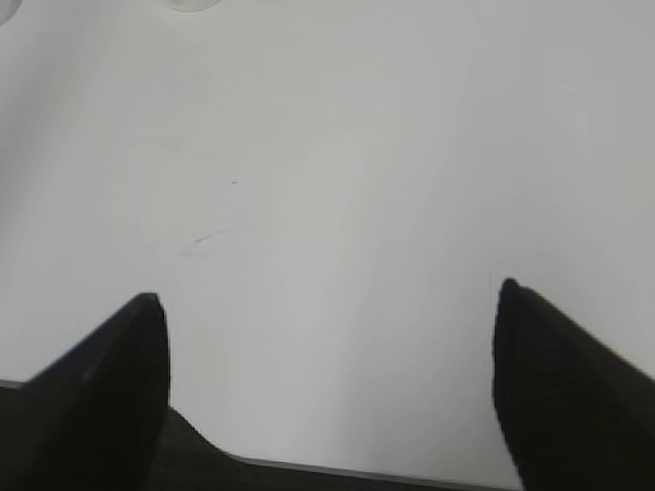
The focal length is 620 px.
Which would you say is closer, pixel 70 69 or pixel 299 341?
pixel 299 341

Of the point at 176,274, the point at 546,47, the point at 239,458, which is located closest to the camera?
the point at 239,458

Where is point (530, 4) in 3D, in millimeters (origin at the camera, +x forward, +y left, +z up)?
(467, -156, 185)

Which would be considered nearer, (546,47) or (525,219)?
(525,219)

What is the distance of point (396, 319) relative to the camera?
14.00 inches

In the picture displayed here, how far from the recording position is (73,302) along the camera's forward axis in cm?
38.2

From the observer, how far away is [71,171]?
0.430 metres

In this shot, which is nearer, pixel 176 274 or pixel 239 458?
pixel 239 458

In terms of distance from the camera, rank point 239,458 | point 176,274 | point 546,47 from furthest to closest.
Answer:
1. point 546,47
2. point 176,274
3. point 239,458

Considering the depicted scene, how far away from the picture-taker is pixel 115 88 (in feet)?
1.527

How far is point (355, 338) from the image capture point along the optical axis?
0.353 m

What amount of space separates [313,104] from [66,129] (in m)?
0.179

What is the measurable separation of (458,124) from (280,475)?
0.245m

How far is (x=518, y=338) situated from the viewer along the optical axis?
10.8 cm

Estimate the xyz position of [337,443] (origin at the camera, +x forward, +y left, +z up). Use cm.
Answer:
(32.8, -0.5, -10.0)

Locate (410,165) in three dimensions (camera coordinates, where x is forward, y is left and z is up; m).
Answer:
(0.405, -0.054, 0.052)

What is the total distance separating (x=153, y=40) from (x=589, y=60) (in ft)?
1.081

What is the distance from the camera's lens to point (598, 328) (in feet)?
1.121

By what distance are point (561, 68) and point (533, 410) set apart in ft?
1.265

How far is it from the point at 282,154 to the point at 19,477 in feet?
1.190

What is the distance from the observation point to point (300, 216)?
1.294 ft

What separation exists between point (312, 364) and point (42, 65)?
0.326 m

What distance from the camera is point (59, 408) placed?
0.267 feet
